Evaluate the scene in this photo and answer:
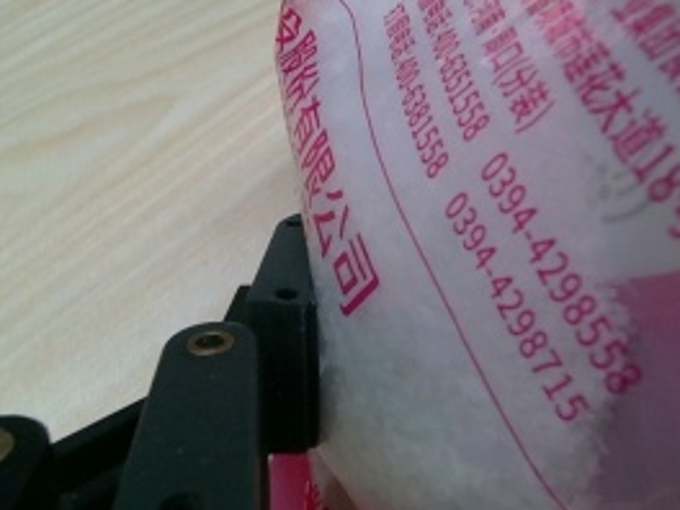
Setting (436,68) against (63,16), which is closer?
(436,68)

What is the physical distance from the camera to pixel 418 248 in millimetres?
69

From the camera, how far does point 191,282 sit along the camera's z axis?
0.16 metres

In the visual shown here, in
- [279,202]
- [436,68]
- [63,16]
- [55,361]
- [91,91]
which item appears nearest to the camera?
[436,68]

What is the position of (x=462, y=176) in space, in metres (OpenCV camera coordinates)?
(0.015, -0.009, 0.066)

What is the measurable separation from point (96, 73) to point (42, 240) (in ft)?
0.23

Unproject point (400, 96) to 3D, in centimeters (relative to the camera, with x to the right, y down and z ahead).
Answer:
(0.8, -2.2, 7.6)

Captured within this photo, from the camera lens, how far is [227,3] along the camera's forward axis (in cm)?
21.9

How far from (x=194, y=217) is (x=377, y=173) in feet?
0.34

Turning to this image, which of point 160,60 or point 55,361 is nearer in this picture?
point 55,361

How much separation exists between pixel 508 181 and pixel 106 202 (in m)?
0.14

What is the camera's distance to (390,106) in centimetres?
7.7

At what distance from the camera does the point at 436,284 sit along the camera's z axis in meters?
0.07

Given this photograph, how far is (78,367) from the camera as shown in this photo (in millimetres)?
145

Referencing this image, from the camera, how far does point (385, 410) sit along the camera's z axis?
2.87 inches

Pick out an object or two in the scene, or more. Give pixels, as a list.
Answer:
- bag (609, 245)

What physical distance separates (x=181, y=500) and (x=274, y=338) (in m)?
0.03

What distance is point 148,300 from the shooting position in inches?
6.05
